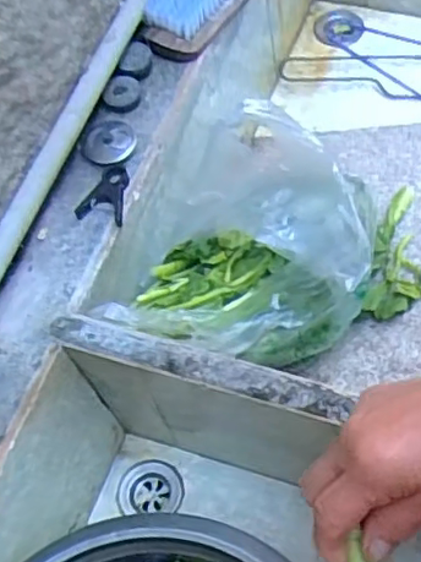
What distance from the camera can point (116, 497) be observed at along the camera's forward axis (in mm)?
679

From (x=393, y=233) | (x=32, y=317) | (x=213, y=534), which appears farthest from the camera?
(x=393, y=233)

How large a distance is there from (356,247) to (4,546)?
360 millimetres

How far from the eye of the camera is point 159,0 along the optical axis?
69.4 centimetres

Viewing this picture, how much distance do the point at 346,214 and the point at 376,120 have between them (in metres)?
0.416

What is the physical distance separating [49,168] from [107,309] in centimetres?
12.5

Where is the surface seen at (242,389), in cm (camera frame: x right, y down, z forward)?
(2.4, 8.0, 51.5)

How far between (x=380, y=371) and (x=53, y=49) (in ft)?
1.208

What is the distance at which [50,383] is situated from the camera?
56.5 centimetres

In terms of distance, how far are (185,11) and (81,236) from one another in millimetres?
238

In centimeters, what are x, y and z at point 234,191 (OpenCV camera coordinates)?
(2.2, -7.8, 63.1)

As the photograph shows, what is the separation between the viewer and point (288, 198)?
0.605 m

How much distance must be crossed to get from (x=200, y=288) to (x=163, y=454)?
0.608ft

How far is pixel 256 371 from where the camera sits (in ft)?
1.701

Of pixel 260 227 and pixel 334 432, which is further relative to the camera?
pixel 260 227

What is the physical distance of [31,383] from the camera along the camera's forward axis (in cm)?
54.9

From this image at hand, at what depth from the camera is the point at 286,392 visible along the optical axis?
1.671 ft

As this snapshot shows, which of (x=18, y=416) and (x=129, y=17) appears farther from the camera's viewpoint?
(x=129, y=17)

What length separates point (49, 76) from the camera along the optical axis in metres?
0.602

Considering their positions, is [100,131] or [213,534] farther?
[100,131]

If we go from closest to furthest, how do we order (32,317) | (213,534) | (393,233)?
(213,534), (32,317), (393,233)

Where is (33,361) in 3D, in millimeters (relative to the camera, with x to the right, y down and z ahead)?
(-137, 64, 558)

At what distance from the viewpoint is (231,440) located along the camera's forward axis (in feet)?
2.070
